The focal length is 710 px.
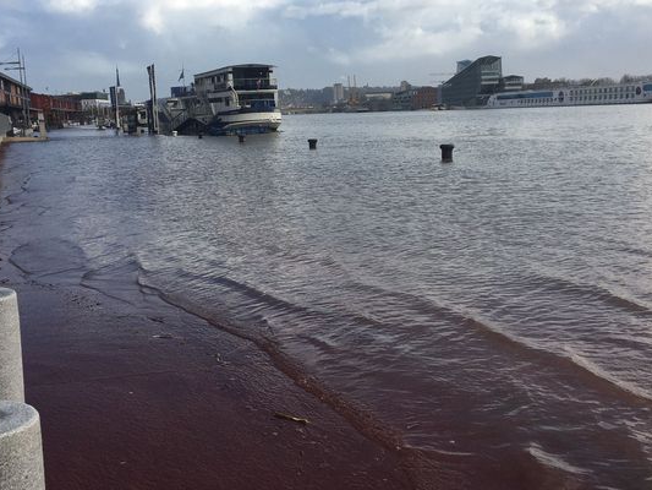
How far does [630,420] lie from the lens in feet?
20.1

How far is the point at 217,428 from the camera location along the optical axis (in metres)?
5.85

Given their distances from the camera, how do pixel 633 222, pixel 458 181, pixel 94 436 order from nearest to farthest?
pixel 94 436 < pixel 633 222 < pixel 458 181

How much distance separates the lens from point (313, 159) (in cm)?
4581

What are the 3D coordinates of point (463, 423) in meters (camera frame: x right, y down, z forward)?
(1.18, 1.54, 6.13)

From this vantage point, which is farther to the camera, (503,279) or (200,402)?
(503,279)

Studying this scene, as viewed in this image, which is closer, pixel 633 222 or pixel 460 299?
pixel 460 299

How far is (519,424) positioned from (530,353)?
1910mm

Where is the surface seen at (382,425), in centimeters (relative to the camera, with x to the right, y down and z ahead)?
(48, 154, 605)

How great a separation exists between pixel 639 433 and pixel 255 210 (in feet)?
55.3

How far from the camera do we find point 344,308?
10.00m

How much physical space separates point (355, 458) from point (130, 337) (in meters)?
4.03

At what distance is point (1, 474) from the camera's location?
2.79 metres

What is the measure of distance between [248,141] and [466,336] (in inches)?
2825

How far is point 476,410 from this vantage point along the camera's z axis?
6.39 m

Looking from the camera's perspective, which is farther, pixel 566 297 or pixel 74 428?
pixel 566 297

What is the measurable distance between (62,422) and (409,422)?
294cm

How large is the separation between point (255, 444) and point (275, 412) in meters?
0.66

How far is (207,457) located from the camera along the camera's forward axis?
210 inches

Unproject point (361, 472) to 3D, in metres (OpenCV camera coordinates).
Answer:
(0.26, 1.65, 5.16)

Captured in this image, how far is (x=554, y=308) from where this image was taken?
9.74 meters

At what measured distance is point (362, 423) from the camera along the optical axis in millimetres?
6074

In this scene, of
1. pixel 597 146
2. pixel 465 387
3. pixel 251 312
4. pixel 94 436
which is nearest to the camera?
pixel 94 436
